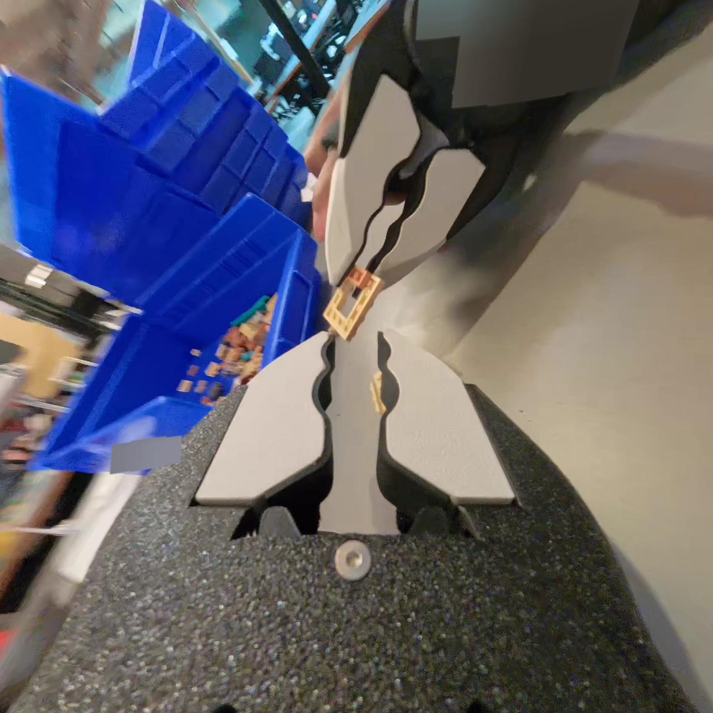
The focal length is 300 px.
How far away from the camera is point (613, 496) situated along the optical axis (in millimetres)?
112

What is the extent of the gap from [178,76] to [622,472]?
1.561 feet

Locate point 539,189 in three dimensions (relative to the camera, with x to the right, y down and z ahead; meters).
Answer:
(0.122, -0.112, 0.200)

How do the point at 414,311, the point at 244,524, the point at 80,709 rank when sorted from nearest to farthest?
the point at 80,709 < the point at 244,524 < the point at 414,311

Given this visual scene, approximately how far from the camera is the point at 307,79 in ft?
11.06

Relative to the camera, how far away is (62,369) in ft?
4.69

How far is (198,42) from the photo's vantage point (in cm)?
33.6

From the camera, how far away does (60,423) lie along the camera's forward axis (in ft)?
1.06

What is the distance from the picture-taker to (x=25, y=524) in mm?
1122

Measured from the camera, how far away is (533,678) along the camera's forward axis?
38 millimetres

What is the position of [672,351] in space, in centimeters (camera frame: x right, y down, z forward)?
(12.7, -0.2, 12.0)

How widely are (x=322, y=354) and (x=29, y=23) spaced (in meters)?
7.39

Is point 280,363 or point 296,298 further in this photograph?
point 296,298

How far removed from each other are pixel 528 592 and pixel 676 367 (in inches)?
4.97

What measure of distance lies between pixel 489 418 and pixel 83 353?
2.48 m

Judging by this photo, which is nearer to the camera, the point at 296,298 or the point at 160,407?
the point at 160,407

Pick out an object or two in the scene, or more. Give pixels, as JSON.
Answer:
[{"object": "tan square plastic frame plate", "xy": [353, 305]}]

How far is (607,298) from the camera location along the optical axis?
0.14m
